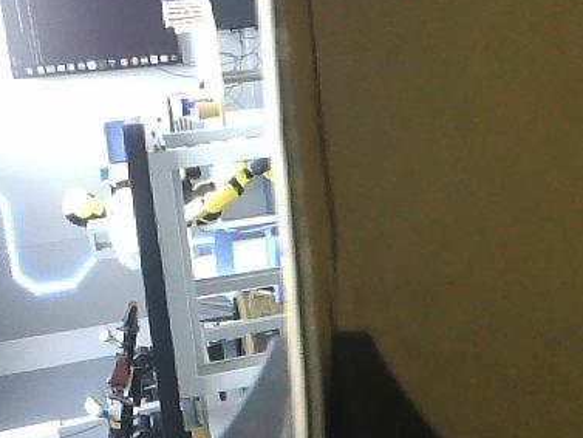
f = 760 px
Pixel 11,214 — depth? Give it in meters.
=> 5.36 m
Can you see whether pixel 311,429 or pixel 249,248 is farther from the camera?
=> pixel 249,248
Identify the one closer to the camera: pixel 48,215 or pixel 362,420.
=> pixel 362,420
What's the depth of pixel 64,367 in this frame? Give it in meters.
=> 5.60 m
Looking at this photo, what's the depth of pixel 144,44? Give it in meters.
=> 5.08 m
